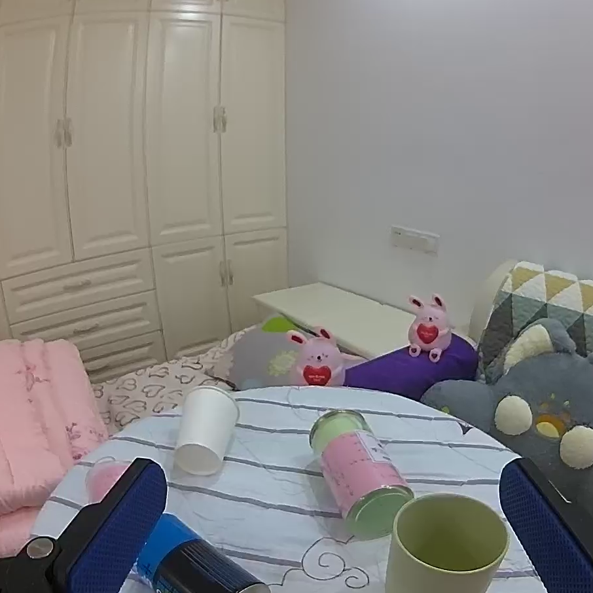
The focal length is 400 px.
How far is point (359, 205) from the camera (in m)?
1.729
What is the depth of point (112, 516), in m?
0.079
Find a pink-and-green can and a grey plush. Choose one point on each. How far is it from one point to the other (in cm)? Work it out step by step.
Pink-and-green can: pixel (360, 471), depth: about 34.6 cm
Grey plush: pixel (556, 425), depth: about 76.4 cm
Difference across the image: about 46.7 cm
Depth difference = 76.4 - 34.6 = 41.8 cm
Distance = sqrt(difference across the image^2 + depth difference^2) = sqrt(46.7^2 + 41.8^2) = 62.7 cm
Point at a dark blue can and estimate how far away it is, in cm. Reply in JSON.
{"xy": [209, 589], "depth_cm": 22.9}
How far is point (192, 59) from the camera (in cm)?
157.0
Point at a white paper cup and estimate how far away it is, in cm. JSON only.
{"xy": [207, 429], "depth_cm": 41.7}
